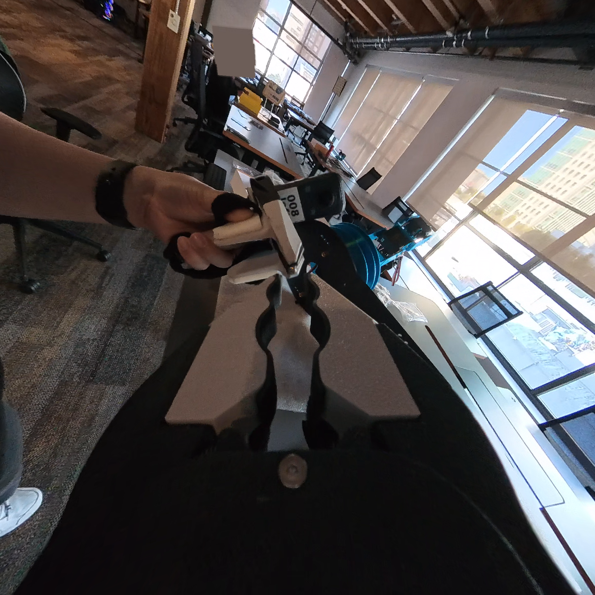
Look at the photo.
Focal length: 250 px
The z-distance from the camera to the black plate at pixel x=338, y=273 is 0.32 m.
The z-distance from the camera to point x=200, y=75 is 2.02 m.
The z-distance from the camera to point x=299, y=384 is 0.31 m.
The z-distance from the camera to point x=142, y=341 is 1.30 m.
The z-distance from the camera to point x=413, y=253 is 4.63 m.
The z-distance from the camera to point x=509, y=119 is 3.63 m.
